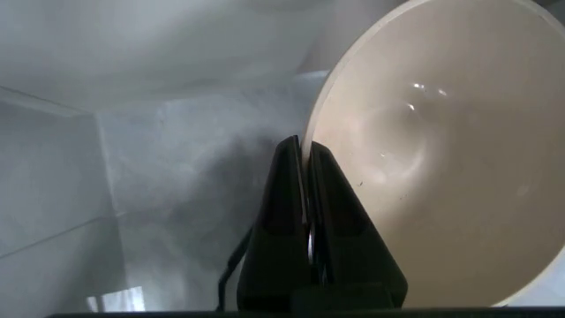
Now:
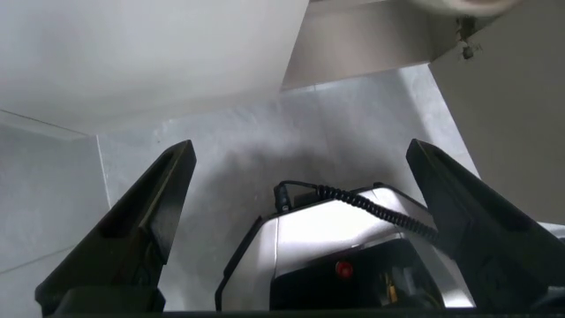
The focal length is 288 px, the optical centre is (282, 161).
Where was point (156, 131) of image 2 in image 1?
[160, 110]
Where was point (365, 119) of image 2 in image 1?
hidden
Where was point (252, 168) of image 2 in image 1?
[258, 154]
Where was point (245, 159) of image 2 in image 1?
[252, 143]
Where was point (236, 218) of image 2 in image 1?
[239, 204]
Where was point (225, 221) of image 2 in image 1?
[228, 206]
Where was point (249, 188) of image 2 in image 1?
[254, 174]
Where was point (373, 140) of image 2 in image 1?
hidden
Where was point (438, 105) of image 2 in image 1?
hidden
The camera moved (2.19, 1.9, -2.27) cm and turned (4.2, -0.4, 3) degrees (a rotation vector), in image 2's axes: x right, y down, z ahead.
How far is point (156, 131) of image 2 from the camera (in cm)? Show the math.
Same point in image 1: (160, 110)
Lens distortion: small
Corrected for the turn = (160, 110) rotated by (-4.2, 0.4, -3) degrees = (162, 138)
Parallax in y = 138 - 131 = 7 px, too small to triangulate
Estimated depth ≈ 66.0 cm
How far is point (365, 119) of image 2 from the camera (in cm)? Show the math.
Same point in image 1: hidden, so can't triangulate
Estimated depth ≈ 74.7 cm
